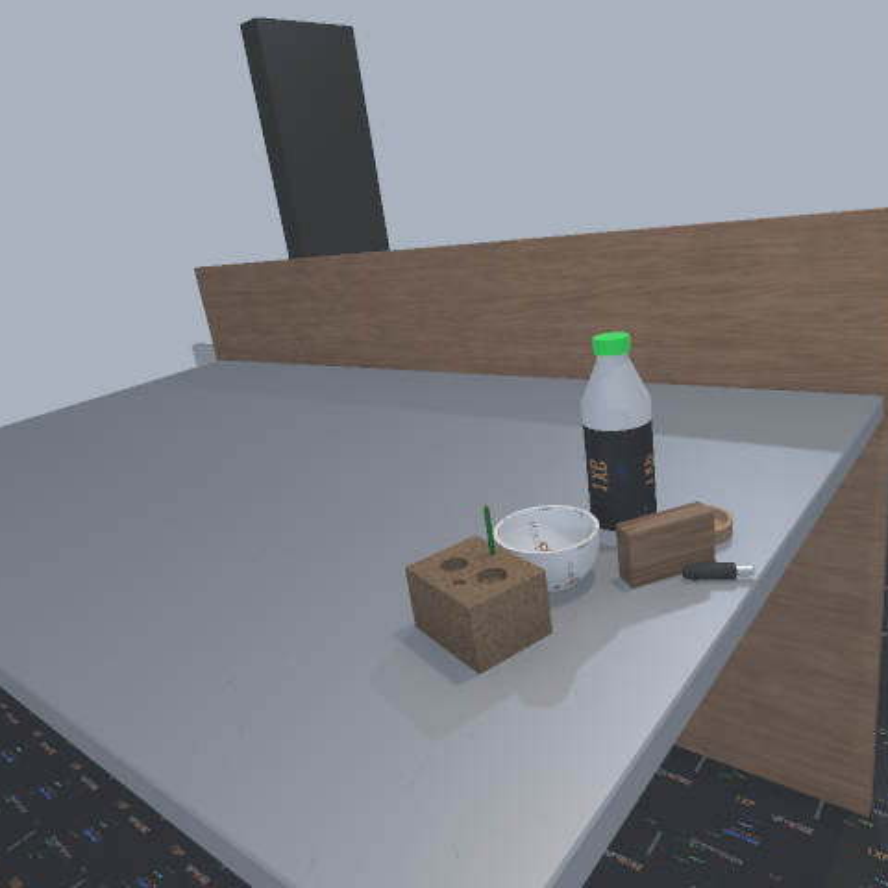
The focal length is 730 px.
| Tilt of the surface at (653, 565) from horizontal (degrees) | 90 degrees |
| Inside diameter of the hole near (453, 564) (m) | 0.021 m |
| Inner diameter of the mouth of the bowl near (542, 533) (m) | 0.079 m |
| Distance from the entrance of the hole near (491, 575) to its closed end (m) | 0.008 m |
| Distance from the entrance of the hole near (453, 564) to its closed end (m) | 0.010 m |
